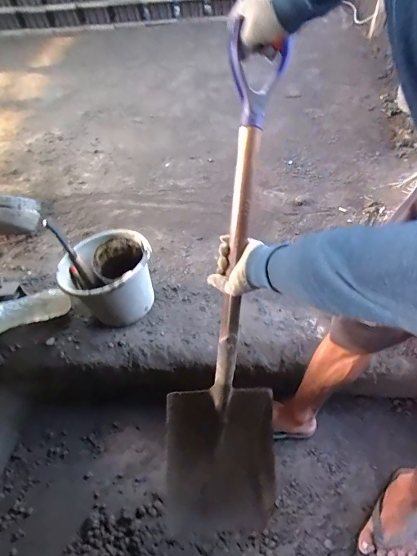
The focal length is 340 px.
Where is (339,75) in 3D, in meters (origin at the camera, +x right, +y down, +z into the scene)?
(0.807, -1.247, 2.069)

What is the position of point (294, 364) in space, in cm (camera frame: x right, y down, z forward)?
(23.7, 23.7, 92.0)

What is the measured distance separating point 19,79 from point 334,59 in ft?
6.853

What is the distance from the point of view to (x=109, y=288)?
852 mm

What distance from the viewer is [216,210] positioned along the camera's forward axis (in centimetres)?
141.0

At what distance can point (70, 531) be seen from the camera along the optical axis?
0.852 metres

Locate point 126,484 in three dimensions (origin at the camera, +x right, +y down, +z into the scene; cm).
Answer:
(-21.5, 54.4, 88.4)

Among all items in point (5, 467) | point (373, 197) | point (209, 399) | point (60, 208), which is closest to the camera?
point (209, 399)

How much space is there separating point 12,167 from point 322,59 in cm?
191.1

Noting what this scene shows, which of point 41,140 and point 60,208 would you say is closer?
point 60,208

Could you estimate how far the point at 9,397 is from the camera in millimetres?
917

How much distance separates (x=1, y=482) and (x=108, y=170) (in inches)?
49.21

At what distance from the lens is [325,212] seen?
1.317 meters

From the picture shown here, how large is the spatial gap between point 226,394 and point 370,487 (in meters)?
0.531

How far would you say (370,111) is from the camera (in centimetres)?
172.1

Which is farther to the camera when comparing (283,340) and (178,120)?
(178,120)

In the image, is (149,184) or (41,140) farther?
(41,140)

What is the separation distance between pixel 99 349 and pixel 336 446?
0.716 m

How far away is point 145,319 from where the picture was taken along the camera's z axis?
100.9 centimetres

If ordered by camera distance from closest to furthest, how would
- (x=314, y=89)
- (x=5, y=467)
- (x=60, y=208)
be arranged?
(x=5, y=467) → (x=60, y=208) → (x=314, y=89)

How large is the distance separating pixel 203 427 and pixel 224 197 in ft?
3.309

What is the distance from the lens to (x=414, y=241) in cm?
23.4

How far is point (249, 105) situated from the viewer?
0.593 m
